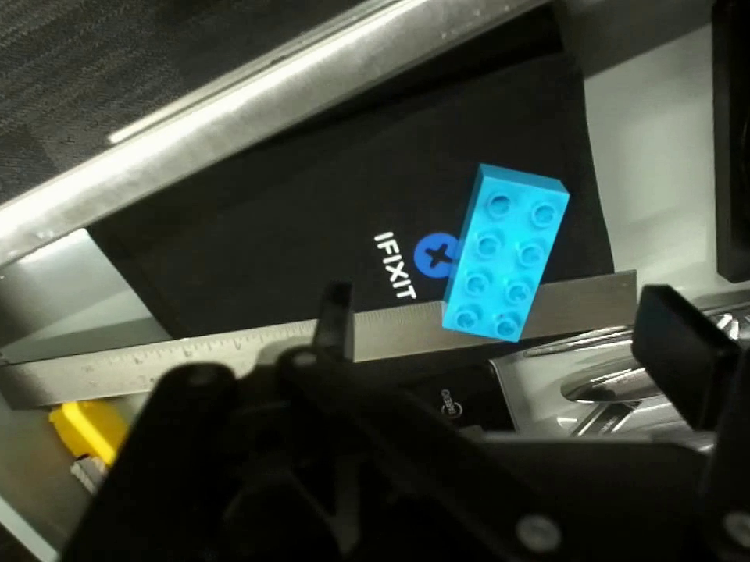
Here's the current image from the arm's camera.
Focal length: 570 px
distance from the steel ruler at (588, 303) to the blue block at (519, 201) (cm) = 5.7
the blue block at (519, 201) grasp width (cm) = 3.6
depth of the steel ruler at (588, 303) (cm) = 24.1
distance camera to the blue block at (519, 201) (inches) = 8.6
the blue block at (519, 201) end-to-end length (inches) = 2.7
